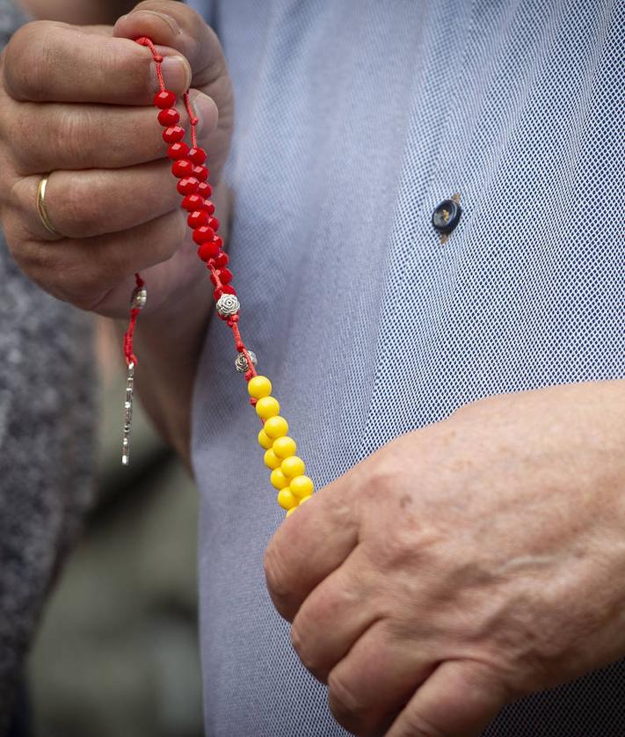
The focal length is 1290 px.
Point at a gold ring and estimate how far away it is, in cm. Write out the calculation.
Pixel: (43, 207)
Endpoints: (41, 178), (53, 235)
Size in pixels = sqrt((53 - 41)^2 + (235 - 178)^2) = 58 px
Actual size ≈ 2.0 cm
Depth = focal length * actual size / size in pixels = 1290 * 2.0 / 58 = 44.5 cm
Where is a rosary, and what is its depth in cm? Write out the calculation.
Pixel: (223, 301)
Endpoints: (142, 40), (287, 515)
Size in pixels = sqrt((287 - 142)^2 + (515 - 40)^2) = 497 px
Actual size ≈ 16.2 cm
Depth = focal length * actual size / size in pixels = 1290 * 16.2 / 497 = 42.0 cm
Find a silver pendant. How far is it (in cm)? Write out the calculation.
Pixel: (128, 414)
Endpoints: (125, 465), (131, 361)
Size in pixels = sqrt((131 - 125)^2 + (465 - 361)^2) = 104 px
Actual size ≈ 3.7 cm
Depth = focal length * actual size / size in pixels = 1290 * 3.7 / 104 = 45.9 cm
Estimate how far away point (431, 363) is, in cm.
42.2
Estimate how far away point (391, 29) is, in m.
0.48
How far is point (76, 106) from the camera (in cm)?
42.3
